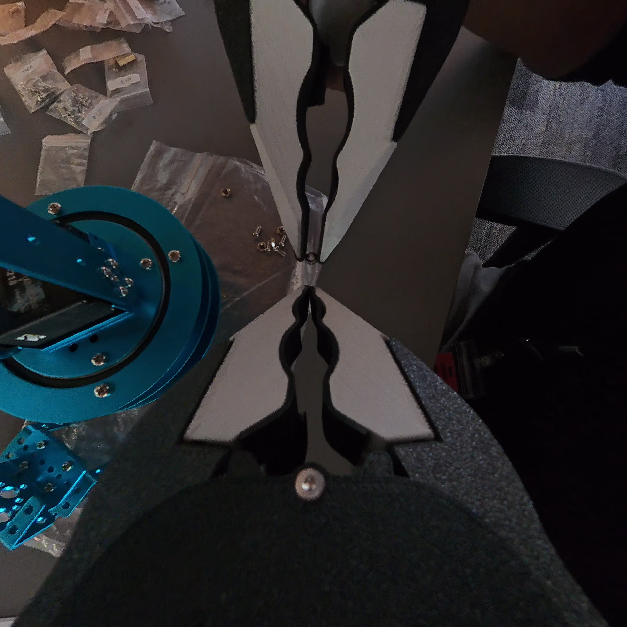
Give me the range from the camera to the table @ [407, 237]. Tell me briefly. I'd estimate 8.6 in.
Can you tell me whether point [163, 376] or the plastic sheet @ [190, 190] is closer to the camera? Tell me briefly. It looks like point [163, 376] is nearer.
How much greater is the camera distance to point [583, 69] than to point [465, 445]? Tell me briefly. Close to 7.0 in.
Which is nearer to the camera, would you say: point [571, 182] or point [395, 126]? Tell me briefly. The closer one is point [395, 126].
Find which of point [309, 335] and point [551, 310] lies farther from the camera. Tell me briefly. Farther: point [551, 310]
